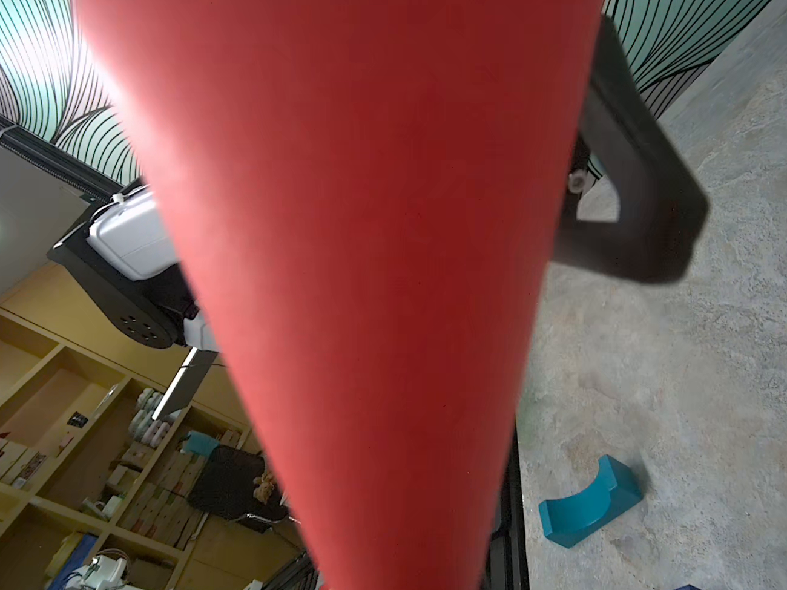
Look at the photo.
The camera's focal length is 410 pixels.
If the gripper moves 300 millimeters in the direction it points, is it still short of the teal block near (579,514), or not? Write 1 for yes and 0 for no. 0
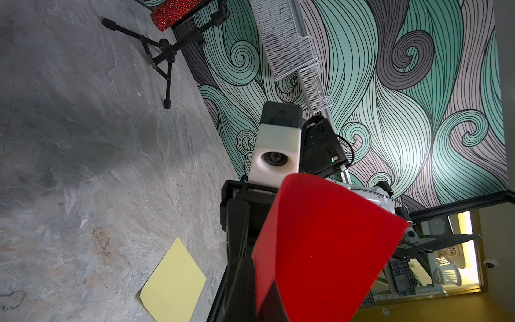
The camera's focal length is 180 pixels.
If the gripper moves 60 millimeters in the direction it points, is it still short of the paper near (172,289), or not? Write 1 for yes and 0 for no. 1
